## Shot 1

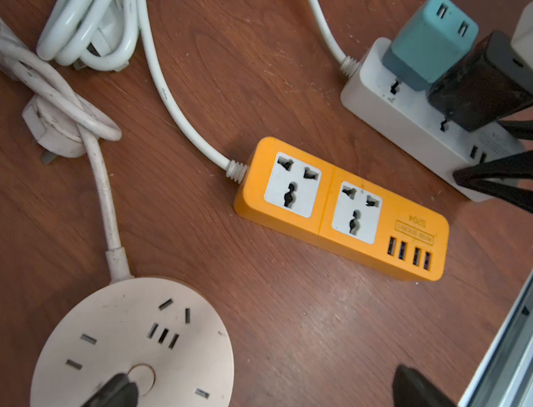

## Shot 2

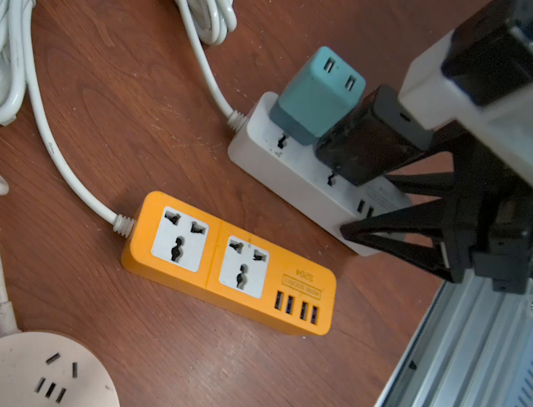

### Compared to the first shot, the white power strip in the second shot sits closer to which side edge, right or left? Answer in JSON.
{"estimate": "left"}

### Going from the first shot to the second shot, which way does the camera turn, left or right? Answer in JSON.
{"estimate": "right"}

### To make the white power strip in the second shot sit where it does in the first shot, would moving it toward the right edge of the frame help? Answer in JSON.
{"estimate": "yes"}

